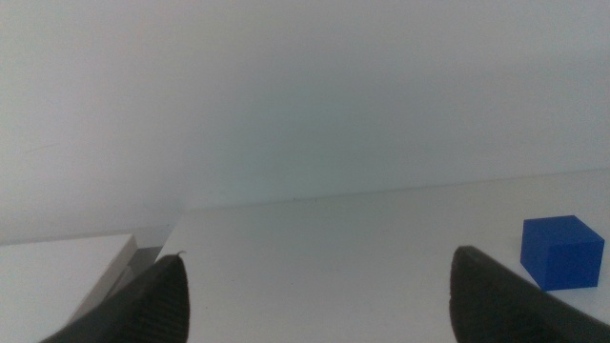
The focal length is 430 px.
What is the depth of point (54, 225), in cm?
66.1
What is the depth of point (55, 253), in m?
0.570
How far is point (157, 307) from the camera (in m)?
0.097
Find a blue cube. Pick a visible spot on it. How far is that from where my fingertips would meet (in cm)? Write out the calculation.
Where the fingertips would meet: at (323, 277), depth ≈ 11.9 cm
Blue cube: at (562, 246), depth ≈ 38.9 cm
Ahead = object depth − fingertip depth = 38.9 − 11.9 = 27.0 cm
Right of the fingertips ≈ 22.3 cm
Down from the fingertips ≈ 3.7 cm
Total distance = √(ahead² + right² + down²) = √(27.0² + 22.3² + 3.7²) = 35.2 cm
